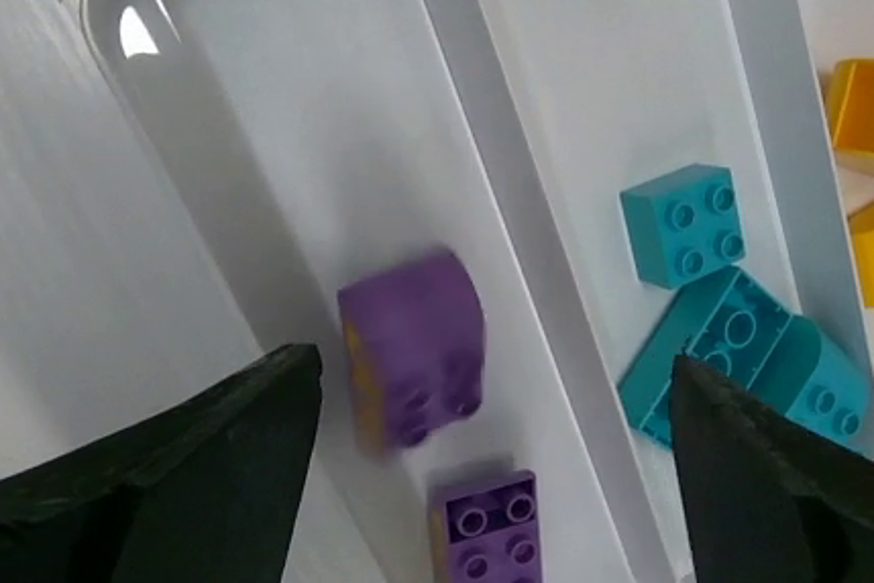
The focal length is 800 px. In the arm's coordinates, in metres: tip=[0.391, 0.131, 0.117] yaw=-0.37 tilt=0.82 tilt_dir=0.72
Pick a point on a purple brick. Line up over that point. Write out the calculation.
Purple brick: pixel (410, 319)
Spot straight below the gripper: (384, 303)
Offset right in the image ≈ 0.006 m
Offset up in the image ≈ -0.003 m
Image right, in the arm's axes = (cos(yaw), sin(yaw)) = (cos(-0.37), sin(-0.37)) = (0.932, -0.362)
Image up, in the arm's axes = (-sin(yaw), cos(yaw)) = (0.362, 0.932)
Move = offset right * image right + offset up * image up = 0.006 * (0.932, -0.362) + (-0.003) * (0.362, 0.932) = (0.005, -0.005) m
New position = tip + move = (0.391, 0.131) + (0.005, -0.005) = (0.396, 0.126) m
Length of the move = sqrt(0.005^2 + (-0.005)^2) = 0.007 m
Lined up before the move (within 0.02 m)? 0.007 < 0.02, so yes
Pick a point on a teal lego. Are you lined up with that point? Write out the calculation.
Teal lego: pixel (681, 217)
Spot straight below the gripper: (384, 303)
Offset right in the image ≈ 0.100 m
Offset up in the image ≈ 0.019 m
Image right, in the arm's axes = (cos(yaw), sin(yaw)) = (cos(-0.37), sin(-0.37)) = (0.932, -0.362)
Image up, in the arm's axes = (-sin(yaw), cos(yaw)) = (0.362, 0.932)
Move = offset right * image right + offset up * image up = 0.100 * (0.932, -0.362) + 0.019 * (0.362, 0.932) = (0.100, -0.018) m
New position = tip + move = (0.391, 0.131) + (0.100, -0.018) = (0.491, 0.113) m
Length of the move = sqrt(0.100^2 + (-0.018)^2) = 0.102 m
Lined up (within 0.02 m)? 0.102 >= 0.02, so no
